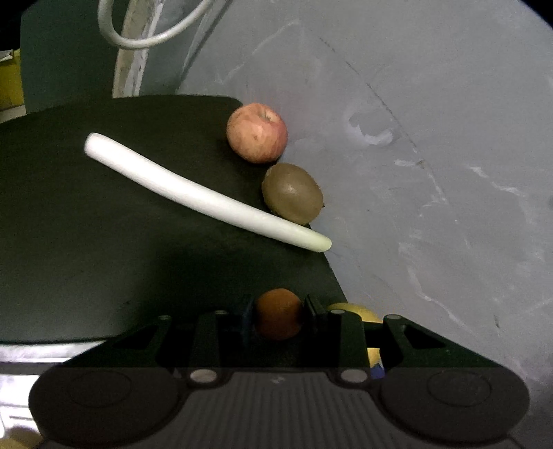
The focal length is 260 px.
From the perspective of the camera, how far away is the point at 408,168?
0.614 ft

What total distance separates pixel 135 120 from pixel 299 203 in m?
0.195

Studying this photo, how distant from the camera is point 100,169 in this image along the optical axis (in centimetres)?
18.0

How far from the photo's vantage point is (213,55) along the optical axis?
0.352 metres

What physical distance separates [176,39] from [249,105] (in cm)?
33.9

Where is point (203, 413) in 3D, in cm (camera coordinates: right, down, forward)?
(-1.6, 3.7, 4.3)

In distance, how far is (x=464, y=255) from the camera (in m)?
0.166

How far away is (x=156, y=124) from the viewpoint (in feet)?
0.757

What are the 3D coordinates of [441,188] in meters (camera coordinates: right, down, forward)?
(0.126, -0.040, 0.169)

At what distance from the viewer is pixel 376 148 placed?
20.4cm

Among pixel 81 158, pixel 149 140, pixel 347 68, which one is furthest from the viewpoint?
pixel 149 140

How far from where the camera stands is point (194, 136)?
251 millimetres

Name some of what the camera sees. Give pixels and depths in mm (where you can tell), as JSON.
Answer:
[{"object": "small orange fruit", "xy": [278, 314], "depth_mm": 152}, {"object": "grey marbled wall", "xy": [431, 137], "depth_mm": 163}, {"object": "yellow-green pear", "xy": [356, 311]}, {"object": "white cable", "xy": [145, 43]}, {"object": "apple", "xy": [257, 133], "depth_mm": 237}, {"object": "long white stalk", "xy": [204, 193], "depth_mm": 203}]

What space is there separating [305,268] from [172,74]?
52.5 centimetres

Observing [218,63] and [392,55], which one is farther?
[218,63]

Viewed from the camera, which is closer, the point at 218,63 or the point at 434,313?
the point at 434,313

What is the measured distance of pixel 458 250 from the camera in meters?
0.170

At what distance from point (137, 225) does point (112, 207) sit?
0.093ft
